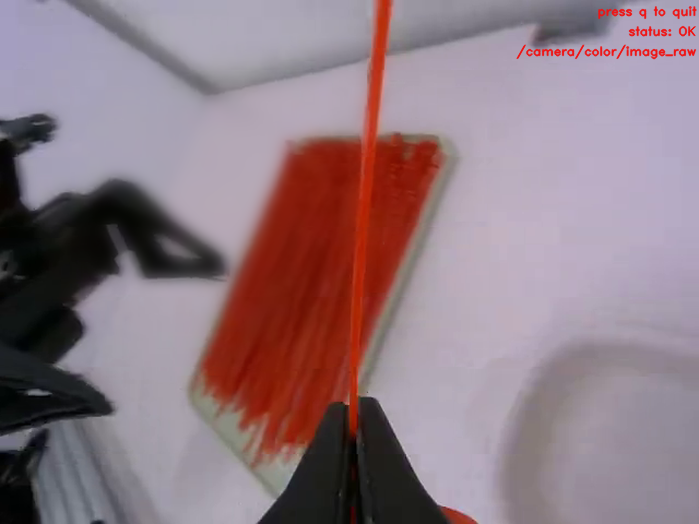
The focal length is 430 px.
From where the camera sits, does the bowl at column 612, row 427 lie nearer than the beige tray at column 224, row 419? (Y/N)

Y

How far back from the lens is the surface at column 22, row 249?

21.4 cm

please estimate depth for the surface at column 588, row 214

30.3 cm

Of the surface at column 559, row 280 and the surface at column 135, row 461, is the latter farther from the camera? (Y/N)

Y

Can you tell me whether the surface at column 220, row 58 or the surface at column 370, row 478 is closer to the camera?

The surface at column 370, row 478

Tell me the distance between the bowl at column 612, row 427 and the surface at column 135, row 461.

59.2 cm

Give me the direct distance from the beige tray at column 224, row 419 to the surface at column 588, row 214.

42.2 cm

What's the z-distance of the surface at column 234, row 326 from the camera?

53.0 cm

